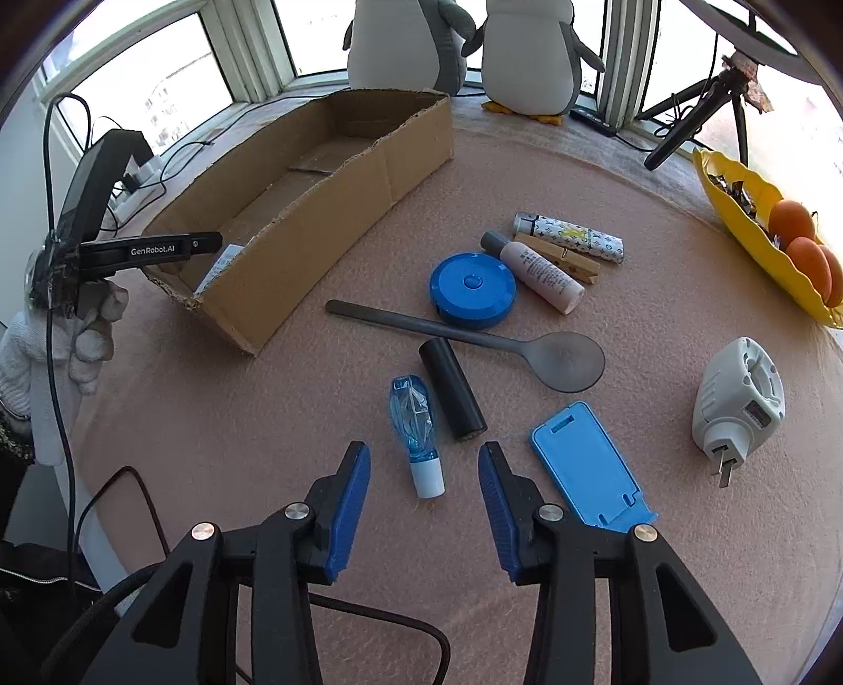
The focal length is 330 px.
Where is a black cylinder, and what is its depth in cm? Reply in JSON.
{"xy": [451, 390], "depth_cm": 14.9}
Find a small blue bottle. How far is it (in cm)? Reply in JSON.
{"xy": [413, 421], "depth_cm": 13.6}
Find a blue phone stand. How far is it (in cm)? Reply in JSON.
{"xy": [584, 469], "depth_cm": 13.7}
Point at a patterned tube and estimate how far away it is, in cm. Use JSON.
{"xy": [569, 237], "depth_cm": 19.0}
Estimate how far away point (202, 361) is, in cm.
19.0
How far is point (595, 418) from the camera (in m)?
0.146
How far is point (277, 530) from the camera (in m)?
0.067
